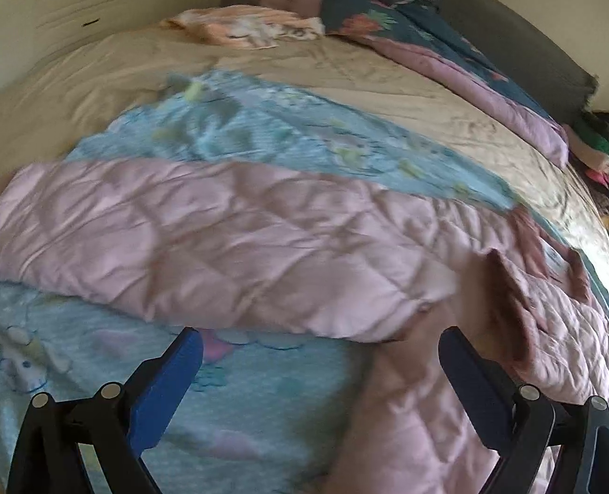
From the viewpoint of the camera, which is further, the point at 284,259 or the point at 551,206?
the point at 551,206

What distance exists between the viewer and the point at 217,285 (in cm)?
19.0

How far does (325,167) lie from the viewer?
352 millimetres

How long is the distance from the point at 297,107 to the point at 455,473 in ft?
1.660

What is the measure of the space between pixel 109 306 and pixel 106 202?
100mm

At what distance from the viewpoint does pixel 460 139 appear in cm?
58.0

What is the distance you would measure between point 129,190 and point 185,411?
0.198m

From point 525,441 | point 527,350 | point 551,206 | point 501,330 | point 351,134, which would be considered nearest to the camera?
point 525,441

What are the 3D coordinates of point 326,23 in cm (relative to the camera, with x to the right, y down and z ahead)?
(7.5, -88.4, 89.0)

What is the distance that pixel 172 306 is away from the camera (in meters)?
0.181

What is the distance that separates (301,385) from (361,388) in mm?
47

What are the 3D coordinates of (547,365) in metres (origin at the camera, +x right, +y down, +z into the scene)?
(0.227, 0.112, 0.183)

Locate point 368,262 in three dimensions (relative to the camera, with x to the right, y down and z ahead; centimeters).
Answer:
(5.1, 1.2, 22.6)

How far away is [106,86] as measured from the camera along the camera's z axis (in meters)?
0.380

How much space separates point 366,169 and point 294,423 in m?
0.313

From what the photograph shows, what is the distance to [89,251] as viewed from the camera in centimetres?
18.2

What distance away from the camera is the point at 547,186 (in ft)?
2.123

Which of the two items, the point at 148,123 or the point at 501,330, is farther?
the point at 148,123

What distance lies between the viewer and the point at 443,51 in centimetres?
84.1

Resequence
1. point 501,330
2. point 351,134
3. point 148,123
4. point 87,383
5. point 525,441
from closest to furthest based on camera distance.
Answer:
1. point 525,441
2. point 87,383
3. point 501,330
4. point 148,123
5. point 351,134

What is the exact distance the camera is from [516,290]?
0.223 metres

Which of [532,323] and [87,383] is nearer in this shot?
[87,383]
